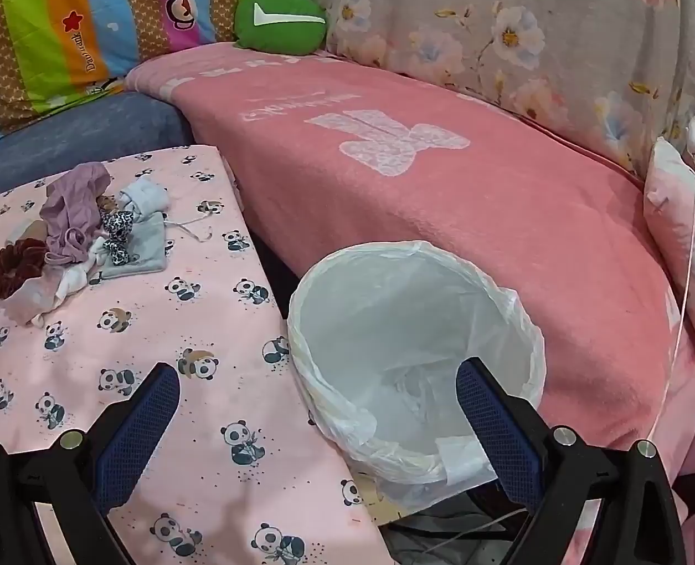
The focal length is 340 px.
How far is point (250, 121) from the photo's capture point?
531 mm

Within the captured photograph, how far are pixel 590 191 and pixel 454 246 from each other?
1.339 feet

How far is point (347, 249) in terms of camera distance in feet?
1.172

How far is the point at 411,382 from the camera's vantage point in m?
0.502

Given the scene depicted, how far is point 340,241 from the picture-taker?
1.598ft

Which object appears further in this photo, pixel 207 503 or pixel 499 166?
pixel 499 166

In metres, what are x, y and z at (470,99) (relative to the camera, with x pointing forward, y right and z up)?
(0.838, 0.361, 0.514)

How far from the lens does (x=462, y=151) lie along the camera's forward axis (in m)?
0.546

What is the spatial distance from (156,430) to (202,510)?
0.156 m

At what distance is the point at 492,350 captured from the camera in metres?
0.359

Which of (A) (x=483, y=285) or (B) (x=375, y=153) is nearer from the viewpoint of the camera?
(A) (x=483, y=285)

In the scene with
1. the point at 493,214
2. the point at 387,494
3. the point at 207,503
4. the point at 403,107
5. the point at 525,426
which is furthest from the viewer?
the point at 403,107

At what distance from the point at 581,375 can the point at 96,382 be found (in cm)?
47.7

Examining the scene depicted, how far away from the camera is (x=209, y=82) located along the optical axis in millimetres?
683

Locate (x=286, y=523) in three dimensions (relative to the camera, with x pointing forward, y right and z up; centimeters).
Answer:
(18.7, -3.7, -16.2)

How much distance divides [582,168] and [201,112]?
2.790ft

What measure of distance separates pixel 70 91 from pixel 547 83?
1.369 meters

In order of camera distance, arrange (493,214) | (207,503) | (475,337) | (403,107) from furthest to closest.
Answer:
1. (403,107)
2. (493,214)
3. (475,337)
4. (207,503)

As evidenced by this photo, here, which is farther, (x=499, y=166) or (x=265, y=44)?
(x=265, y=44)

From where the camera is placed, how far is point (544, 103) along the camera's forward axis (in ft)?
2.363

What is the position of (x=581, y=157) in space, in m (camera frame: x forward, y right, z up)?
(0.671, 0.594, 0.303)

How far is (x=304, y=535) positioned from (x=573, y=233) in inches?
19.28

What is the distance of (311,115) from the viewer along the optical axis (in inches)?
22.05
